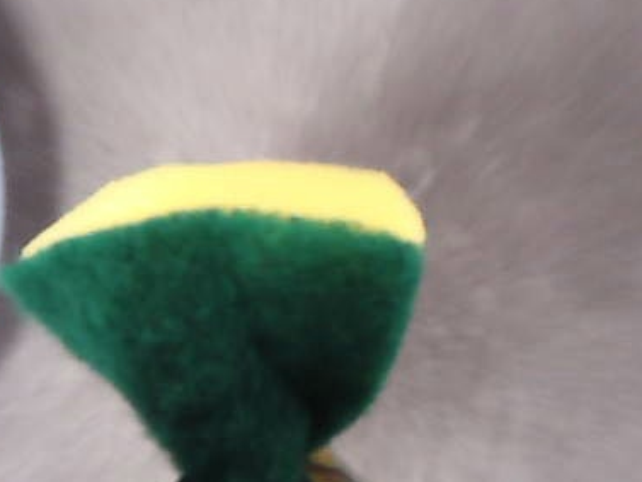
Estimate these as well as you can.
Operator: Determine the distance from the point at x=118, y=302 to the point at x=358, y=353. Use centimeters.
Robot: 3.4 centimetres.
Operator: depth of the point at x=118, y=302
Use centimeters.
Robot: 9.6 centimetres.
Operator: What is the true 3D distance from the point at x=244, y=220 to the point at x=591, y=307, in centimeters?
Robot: 16.0 centimetres.
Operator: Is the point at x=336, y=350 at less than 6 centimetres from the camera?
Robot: No.
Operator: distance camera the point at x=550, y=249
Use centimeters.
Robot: 23.3 centimetres.
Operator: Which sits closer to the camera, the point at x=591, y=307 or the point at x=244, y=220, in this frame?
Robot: The point at x=244, y=220.
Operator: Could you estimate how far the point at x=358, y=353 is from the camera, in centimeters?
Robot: 10.7 centimetres.
